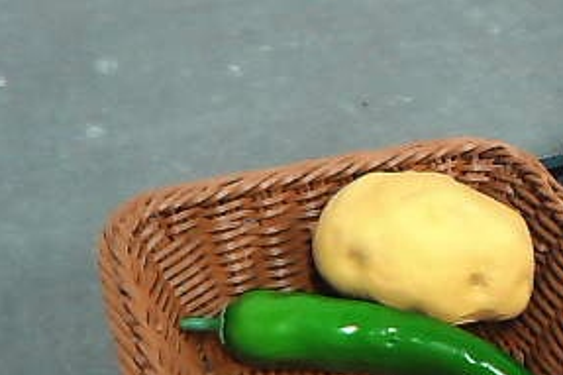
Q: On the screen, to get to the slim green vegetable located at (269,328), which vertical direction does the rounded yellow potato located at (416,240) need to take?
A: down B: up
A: A
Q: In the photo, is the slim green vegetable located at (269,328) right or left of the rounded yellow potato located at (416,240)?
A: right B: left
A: B
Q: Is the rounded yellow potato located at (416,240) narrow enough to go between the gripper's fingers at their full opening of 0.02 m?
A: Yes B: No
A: B
